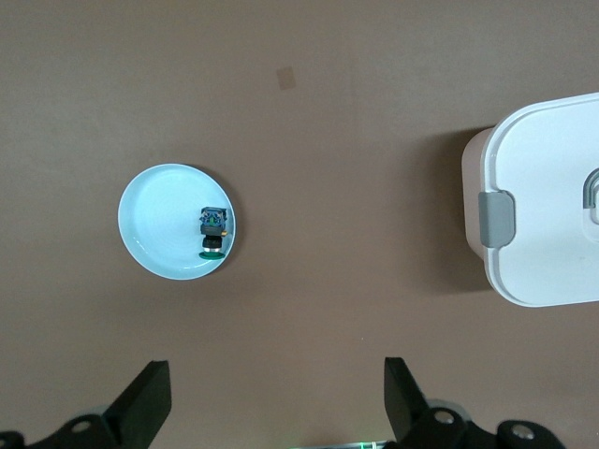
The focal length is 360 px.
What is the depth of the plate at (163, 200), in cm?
56.9
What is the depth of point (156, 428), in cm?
13.6
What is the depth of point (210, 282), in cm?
60.0
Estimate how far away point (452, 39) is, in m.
0.51
